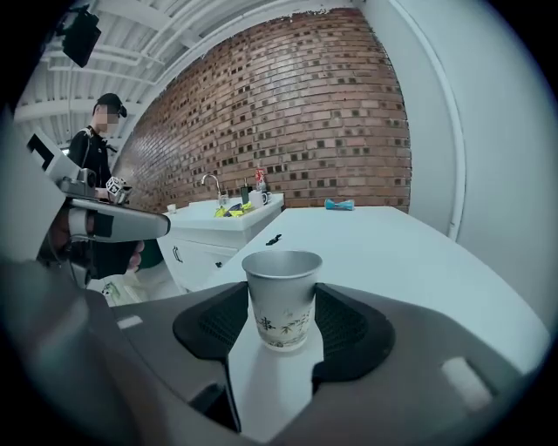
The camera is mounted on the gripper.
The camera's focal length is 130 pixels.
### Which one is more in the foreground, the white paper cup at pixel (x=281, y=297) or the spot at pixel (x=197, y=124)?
white paper cup at pixel (x=281, y=297)

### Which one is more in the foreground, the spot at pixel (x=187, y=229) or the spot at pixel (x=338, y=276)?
spot at pixel (x=338, y=276)

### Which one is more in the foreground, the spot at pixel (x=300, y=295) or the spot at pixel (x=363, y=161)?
spot at pixel (x=300, y=295)

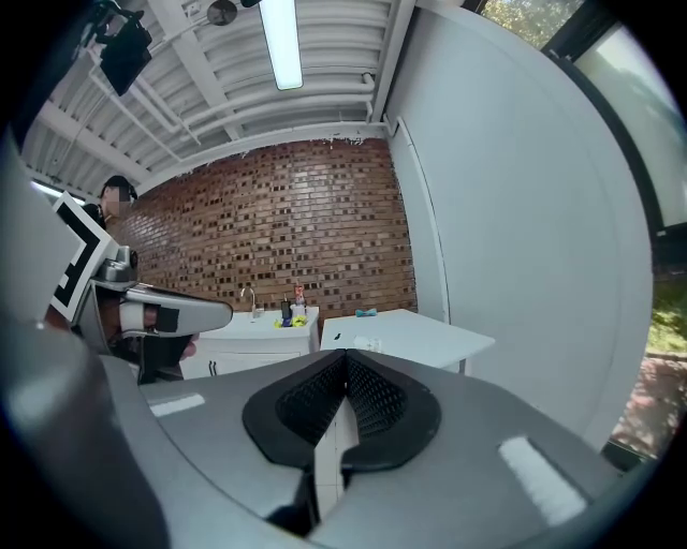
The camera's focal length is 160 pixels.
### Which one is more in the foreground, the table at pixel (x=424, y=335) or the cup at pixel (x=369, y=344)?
cup

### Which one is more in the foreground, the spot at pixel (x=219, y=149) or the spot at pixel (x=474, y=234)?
spot at pixel (x=474, y=234)

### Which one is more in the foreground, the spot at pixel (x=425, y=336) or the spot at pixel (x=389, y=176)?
spot at pixel (x=425, y=336)

